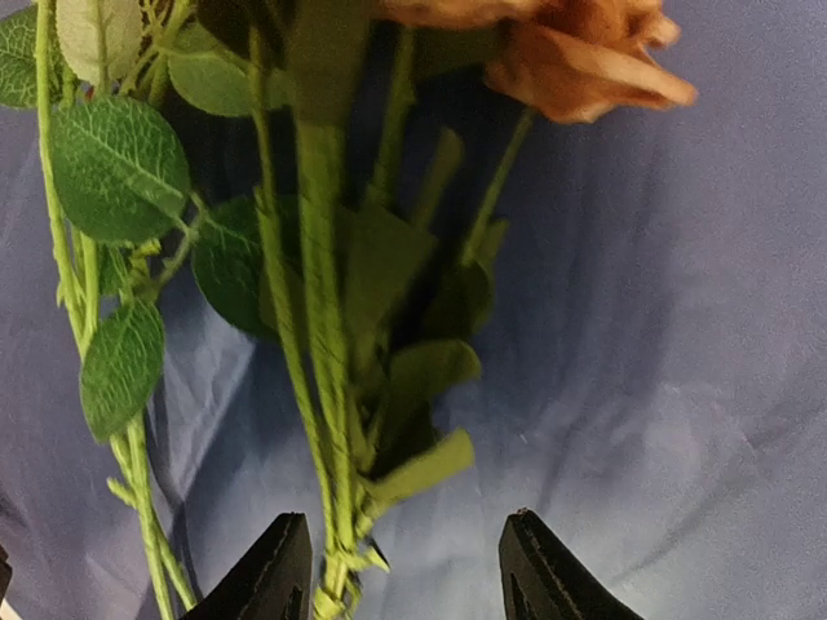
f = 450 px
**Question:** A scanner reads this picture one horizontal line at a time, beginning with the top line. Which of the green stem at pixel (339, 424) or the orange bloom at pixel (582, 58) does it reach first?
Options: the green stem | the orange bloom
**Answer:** the orange bloom

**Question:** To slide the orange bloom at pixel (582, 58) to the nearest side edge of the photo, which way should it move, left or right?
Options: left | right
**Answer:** right

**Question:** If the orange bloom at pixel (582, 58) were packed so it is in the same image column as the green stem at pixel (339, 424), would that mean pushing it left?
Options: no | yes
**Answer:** yes

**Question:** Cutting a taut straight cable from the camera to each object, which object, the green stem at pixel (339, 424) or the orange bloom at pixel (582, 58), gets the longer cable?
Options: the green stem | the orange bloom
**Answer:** the green stem

